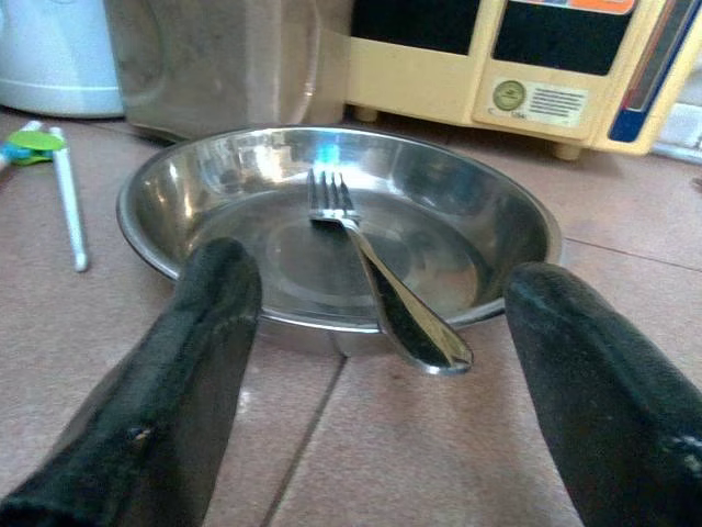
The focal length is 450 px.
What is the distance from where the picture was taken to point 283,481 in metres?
0.109

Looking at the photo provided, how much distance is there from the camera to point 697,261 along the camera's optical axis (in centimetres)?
22.5

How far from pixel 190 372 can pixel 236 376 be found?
2.1 centimetres

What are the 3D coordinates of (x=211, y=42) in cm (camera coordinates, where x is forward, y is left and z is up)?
(21.8, 7.0, 10.9)

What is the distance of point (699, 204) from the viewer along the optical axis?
289 mm

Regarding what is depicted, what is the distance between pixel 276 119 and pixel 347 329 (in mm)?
160

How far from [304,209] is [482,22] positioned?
0.166 meters

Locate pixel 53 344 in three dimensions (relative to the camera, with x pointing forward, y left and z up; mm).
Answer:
(137, 93, -25)

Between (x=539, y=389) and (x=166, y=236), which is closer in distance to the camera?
(x=539, y=389)

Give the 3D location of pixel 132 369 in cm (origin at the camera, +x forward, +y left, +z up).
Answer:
(6.2, 3.1, -1.5)

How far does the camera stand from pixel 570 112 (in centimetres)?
28.0

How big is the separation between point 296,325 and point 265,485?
39 millimetres

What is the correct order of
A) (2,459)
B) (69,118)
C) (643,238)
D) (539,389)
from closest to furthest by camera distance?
(539,389) → (2,459) → (643,238) → (69,118)

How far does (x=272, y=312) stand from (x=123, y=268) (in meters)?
0.090

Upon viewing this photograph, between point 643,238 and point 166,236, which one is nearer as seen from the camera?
point 166,236

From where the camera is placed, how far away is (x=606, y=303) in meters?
0.079

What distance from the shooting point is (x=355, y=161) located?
0.230 meters

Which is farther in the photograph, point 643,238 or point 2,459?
point 643,238

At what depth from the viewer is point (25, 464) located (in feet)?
0.347

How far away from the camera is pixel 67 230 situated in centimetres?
18.7

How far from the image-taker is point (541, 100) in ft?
0.919

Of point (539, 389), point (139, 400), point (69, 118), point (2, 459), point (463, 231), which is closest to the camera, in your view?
point (139, 400)

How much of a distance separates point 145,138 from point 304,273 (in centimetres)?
16.8
